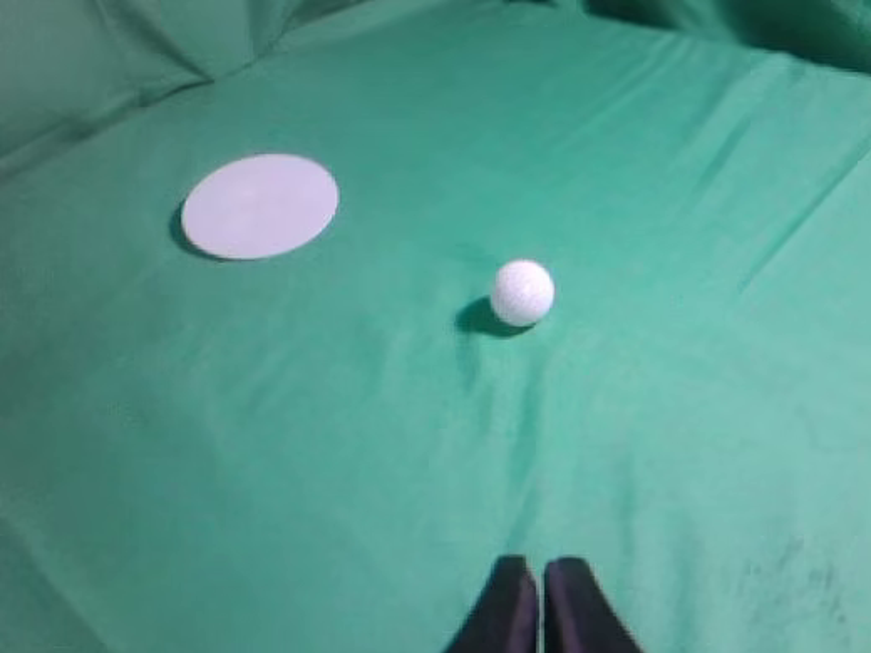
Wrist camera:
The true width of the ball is four centimetres.
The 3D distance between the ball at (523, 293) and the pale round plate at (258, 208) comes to twenty-seven centimetres.
